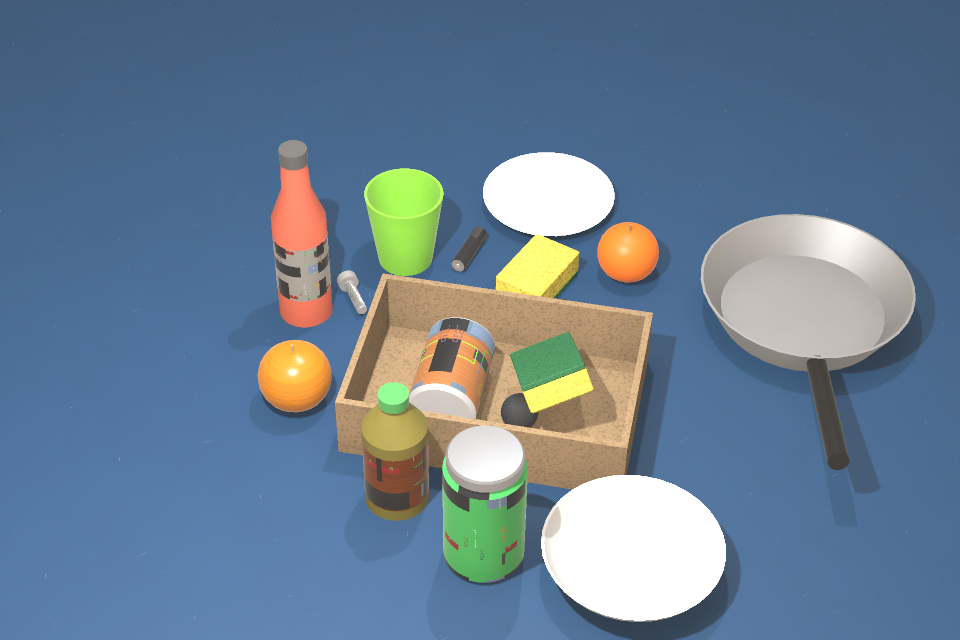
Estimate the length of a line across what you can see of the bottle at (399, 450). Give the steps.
Real size: about 6.2 cm
Edges: (363, 452), (427, 450)
Size in the image = sqrt((427 - 363)^2 + (452 - 450)^2) = 64 px
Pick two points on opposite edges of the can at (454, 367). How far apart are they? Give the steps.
Real size: about 7.2 cm
Edges: (421, 358), (486, 377)
Size in the image = sqrt((486 - 421)^2 + (377 - 358)^2) = 68 px
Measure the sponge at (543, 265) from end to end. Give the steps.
Real size: about 7.9 cm
Edges: (510, 261), (577, 271)
Size in the image = sqrt((577 - 510)^2 + (271 - 261)^2) = 68 px
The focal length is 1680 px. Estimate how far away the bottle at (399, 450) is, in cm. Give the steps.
Distance from the camera = focal length * real size / size in the image = 1680 * 6.2 / 64 = 162.8 cm
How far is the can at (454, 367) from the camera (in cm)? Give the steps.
Distance from the camera = focal length * real size / size in the image = 1680 * 7.2 / 68 = 177.9 cm
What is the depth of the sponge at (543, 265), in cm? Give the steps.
Distance from the camera = focal length * real size / size in the image = 1680 * 7.9 / 68 = 195.2 cm
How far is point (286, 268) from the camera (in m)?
1.843
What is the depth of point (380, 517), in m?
1.702
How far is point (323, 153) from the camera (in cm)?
212.9
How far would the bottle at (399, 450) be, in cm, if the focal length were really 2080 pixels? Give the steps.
Distance from the camera = focal length * real size / size in the image = 2080 * 6.2 / 64 = 201.5 cm
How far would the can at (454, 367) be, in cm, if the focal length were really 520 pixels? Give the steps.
Distance from the camera = focal length * real size / size in the image = 520 * 7.2 / 68 = 55.1 cm
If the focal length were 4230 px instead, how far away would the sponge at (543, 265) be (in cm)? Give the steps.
Distance from the camera = focal length * real size / size in the image = 4230 * 7.9 / 68 = 491.4 cm
